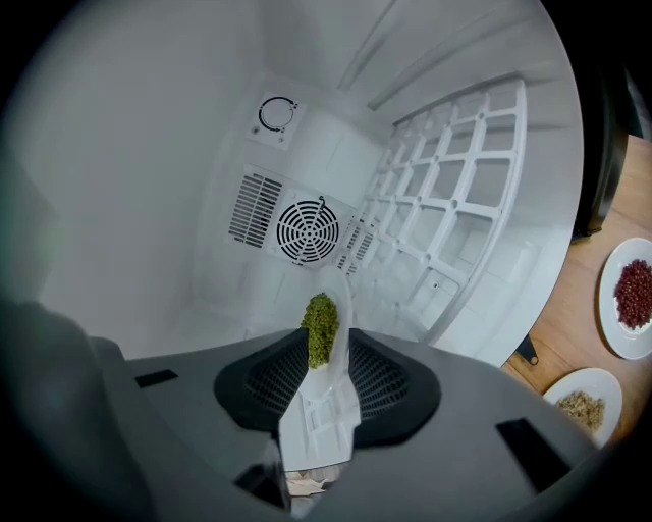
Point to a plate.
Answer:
[318,377]

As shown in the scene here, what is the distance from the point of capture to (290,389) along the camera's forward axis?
0.265 feet

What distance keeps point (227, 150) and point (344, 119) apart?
142mm

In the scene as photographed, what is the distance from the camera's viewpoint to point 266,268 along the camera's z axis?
8.03 inches

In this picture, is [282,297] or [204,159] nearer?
[204,159]

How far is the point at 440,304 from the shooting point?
0.238 m

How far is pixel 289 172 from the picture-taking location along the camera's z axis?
16.6cm

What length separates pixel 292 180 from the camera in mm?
171

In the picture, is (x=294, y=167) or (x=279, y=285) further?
(x=279, y=285)

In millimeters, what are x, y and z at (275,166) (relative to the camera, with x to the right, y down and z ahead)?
(-59, -104, 160)

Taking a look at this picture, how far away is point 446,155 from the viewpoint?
0.078 meters

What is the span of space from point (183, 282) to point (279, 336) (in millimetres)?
161

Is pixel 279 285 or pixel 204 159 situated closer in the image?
pixel 204 159

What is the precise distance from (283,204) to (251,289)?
0.130 m

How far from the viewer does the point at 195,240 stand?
0.156m

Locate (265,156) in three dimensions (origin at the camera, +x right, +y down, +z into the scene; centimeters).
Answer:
(-7.1, -11.5, 15.3)

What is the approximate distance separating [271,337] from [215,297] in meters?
0.176

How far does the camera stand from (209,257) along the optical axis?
0.581 ft
